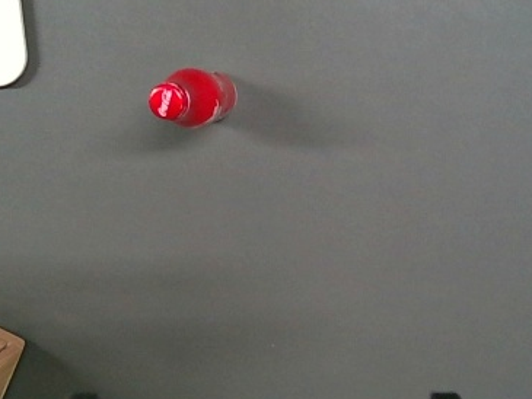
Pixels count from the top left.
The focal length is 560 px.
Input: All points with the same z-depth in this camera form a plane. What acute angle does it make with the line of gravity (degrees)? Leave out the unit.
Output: 79
